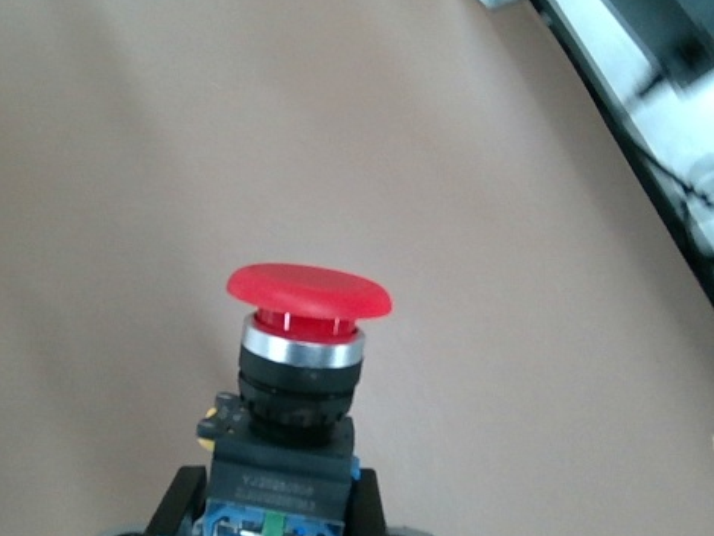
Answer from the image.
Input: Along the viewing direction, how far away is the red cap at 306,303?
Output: 0.130 m
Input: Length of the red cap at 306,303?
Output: 0.036 m
